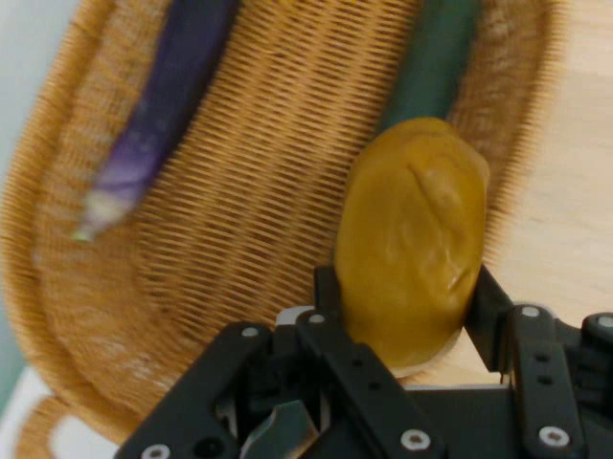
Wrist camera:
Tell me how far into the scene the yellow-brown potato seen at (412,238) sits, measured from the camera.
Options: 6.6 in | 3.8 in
6.6 in
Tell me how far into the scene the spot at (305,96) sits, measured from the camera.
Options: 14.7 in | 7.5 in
14.7 in
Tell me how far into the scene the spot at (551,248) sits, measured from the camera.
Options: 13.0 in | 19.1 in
13.0 in
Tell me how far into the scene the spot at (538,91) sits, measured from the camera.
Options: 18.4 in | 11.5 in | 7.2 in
11.5 in
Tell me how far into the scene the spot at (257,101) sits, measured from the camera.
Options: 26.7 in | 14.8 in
14.8 in
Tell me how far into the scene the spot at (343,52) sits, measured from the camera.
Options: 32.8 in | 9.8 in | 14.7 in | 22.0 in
14.7 in
